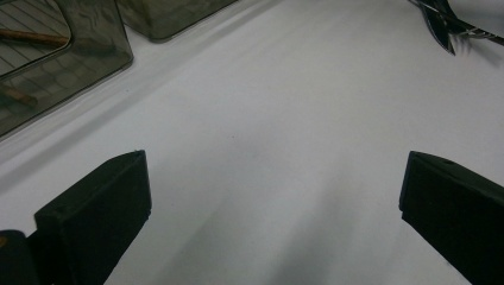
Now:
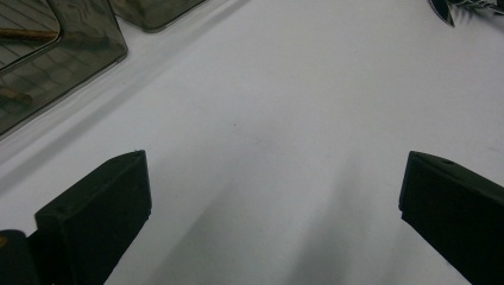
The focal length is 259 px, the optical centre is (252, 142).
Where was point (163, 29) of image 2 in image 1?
[169, 39]
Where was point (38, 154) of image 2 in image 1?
[39, 156]
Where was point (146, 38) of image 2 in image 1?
[152, 48]
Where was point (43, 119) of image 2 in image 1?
[46, 121]
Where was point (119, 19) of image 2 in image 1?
[127, 28]
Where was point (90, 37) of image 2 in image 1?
[99, 44]
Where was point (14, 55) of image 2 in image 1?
[24, 58]
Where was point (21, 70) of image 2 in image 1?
[30, 73]
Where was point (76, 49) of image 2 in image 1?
[84, 55]
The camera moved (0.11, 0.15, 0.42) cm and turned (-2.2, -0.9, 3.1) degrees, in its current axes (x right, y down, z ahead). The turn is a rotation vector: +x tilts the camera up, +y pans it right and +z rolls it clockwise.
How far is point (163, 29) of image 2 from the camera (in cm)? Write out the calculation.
Match in image 1: (169, 39)
Lens distortion: small
Corrected for the turn = (169, 39) rotated by (2.2, 0.9, -3.1) degrees = (166, 32)
Parallax in x = 166 - 163 = 3 px, too small to triangulate
Depth by eye ≈ 20.3 cm
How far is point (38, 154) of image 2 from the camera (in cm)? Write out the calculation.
Match in image 1: (39, 156)
Lens distortion: small
Corrected for the turn = (39, 156) rotated by (2.2, 0.9, -3.1) degrees = (47, 157)
Parallax in x = 47 - 38 = 9 px, too small to triangulate
Depth by eye ≈ 13.7 cm
